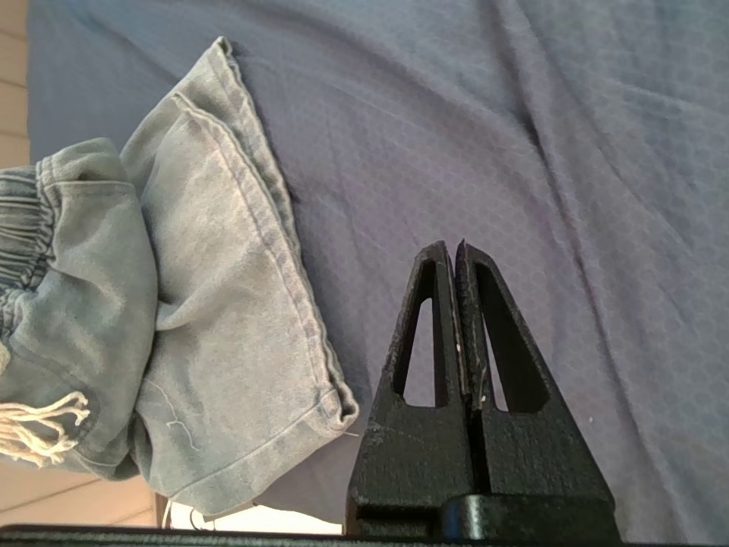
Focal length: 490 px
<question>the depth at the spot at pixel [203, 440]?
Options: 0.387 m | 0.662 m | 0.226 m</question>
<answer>0.387 m</answer>
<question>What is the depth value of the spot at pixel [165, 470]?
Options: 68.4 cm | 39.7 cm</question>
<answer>39.7 cm</answer>
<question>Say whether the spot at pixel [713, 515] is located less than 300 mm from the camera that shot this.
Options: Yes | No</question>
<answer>Yes</answer>
